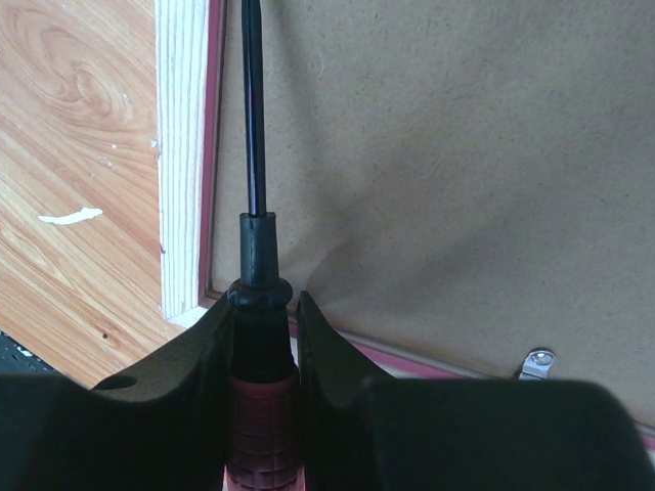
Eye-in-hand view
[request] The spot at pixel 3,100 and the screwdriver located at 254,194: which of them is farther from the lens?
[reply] spot at pixel 3,100
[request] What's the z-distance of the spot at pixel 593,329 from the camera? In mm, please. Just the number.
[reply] 141
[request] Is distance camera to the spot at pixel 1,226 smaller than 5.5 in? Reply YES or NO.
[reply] NO.
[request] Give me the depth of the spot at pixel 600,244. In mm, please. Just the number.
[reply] 126
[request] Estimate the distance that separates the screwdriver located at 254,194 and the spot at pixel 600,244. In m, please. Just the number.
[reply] 0.095
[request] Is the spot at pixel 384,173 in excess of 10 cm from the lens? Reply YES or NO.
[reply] YES.
